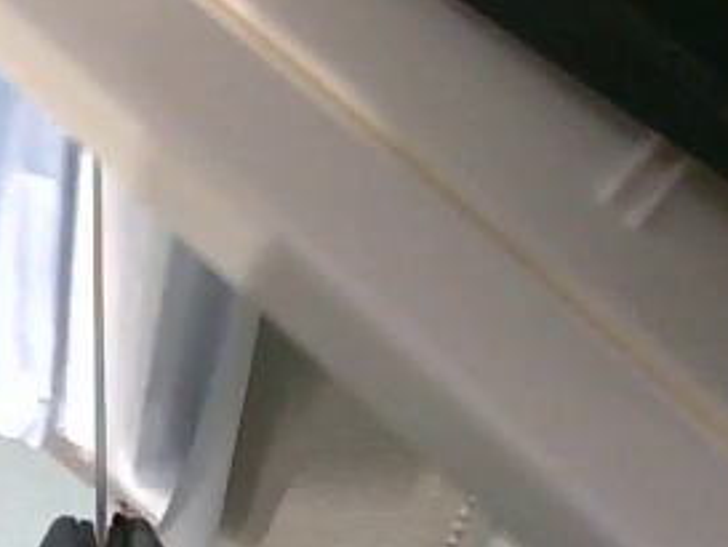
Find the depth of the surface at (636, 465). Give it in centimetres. Approximately 8.3 cm.
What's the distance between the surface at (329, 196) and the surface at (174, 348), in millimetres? roughly 82 mm
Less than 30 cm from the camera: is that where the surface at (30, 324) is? Yes
